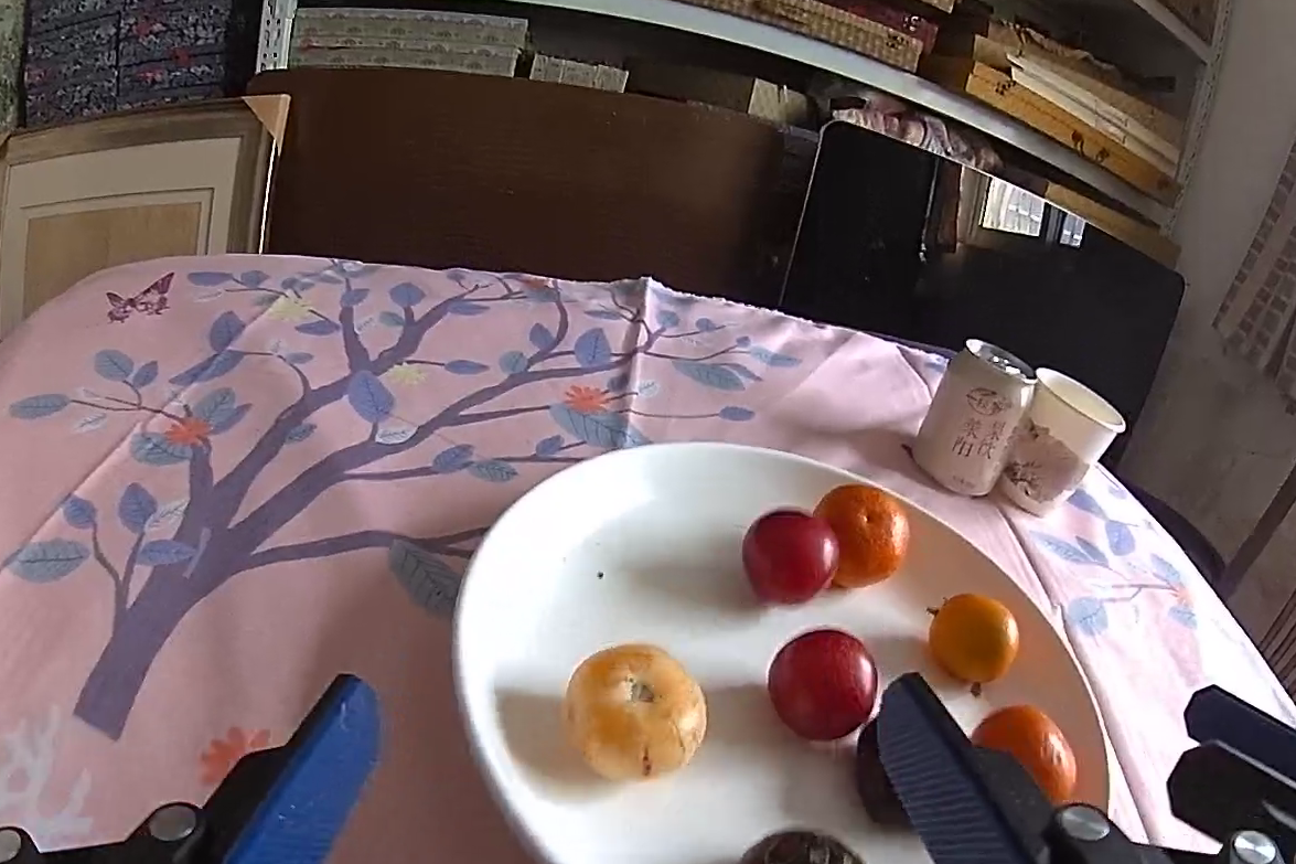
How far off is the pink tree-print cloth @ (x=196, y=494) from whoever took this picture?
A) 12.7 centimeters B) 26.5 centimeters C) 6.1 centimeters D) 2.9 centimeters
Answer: B
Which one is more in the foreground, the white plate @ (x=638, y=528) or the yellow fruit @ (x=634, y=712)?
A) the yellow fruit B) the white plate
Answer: A
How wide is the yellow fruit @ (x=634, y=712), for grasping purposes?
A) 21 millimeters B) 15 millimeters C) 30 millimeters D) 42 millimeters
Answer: D
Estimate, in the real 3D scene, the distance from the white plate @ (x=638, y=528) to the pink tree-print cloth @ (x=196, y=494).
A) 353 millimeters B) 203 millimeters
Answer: B
